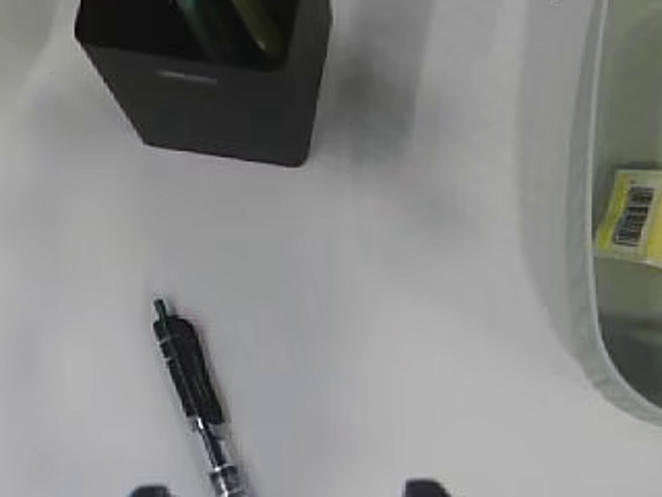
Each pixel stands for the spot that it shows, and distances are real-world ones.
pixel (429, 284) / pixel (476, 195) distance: 4.3 cm.
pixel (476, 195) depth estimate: 43.2 cm.
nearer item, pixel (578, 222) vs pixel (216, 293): Pixel (578, 222).
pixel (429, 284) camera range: 42.4 cm.
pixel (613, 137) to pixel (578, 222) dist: 9.6 cm.
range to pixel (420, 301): 42.2 cm.
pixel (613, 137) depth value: 43.1 cm.
